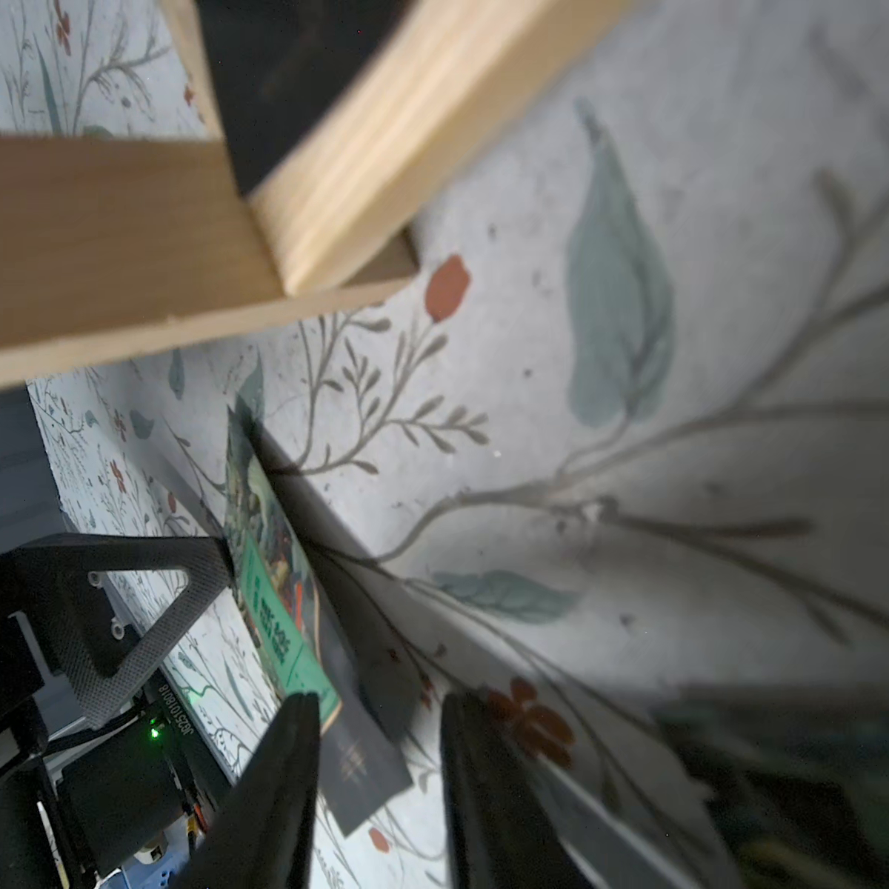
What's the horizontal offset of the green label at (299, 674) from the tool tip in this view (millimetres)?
22 millimetres left

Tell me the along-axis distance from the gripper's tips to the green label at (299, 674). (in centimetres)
roughly 2.6 centimetres

